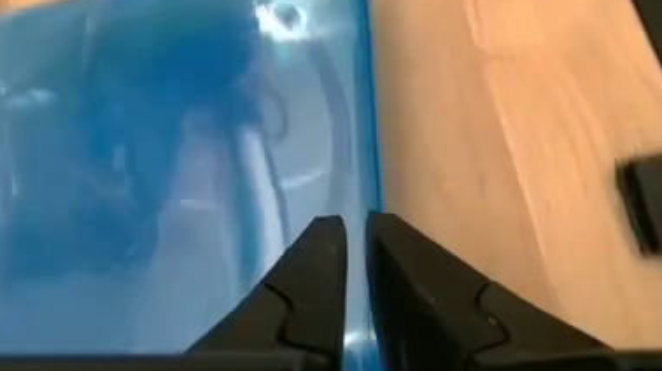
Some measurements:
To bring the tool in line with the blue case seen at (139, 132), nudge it left.
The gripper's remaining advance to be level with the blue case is 0.07 m.
